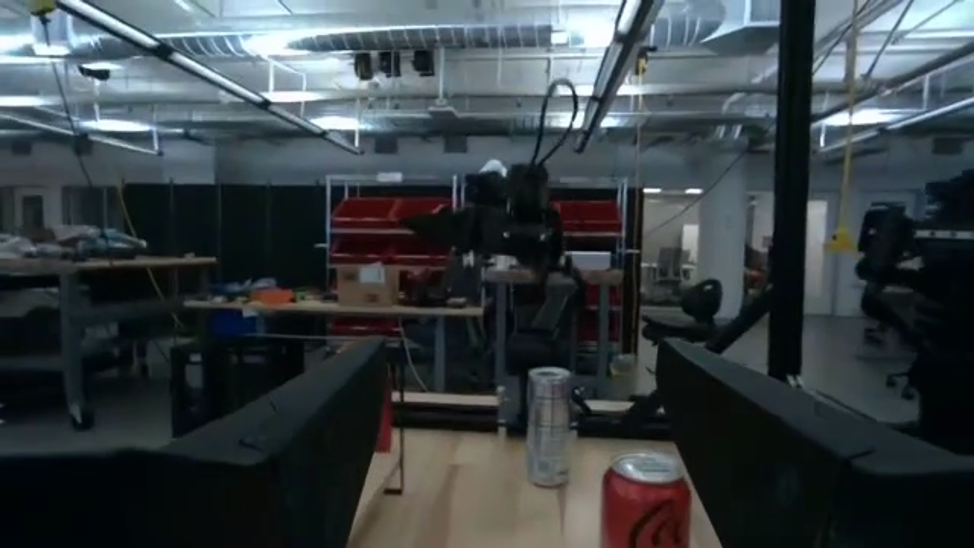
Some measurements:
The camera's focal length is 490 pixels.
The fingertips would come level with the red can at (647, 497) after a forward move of 178 millimeters.
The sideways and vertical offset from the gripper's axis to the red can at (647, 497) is 101 millimeters to the right and 208 millimeters down.
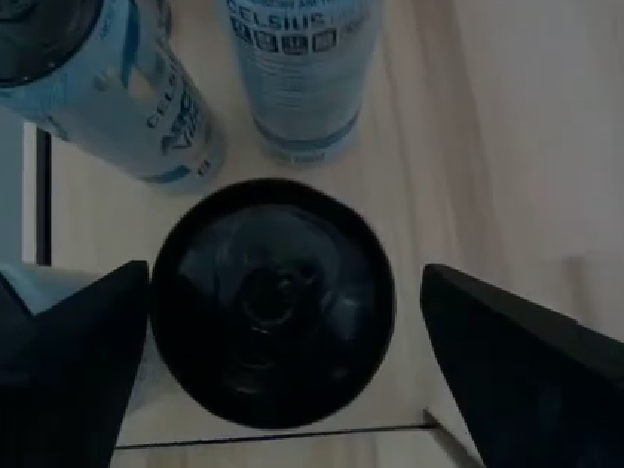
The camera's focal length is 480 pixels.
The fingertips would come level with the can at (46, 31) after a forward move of 44 millimeters.
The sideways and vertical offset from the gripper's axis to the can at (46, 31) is 68 millimeters to the left and 55 millimeters up.
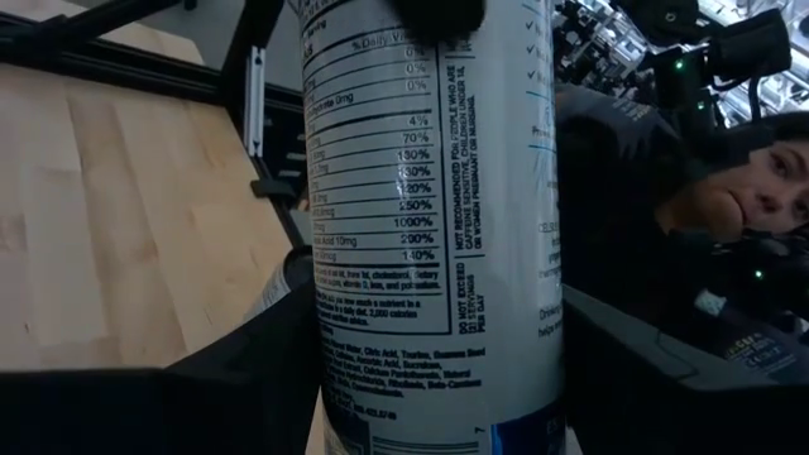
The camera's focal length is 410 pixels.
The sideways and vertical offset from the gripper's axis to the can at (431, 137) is 6 millimeters to the left and 46 millimeters up.
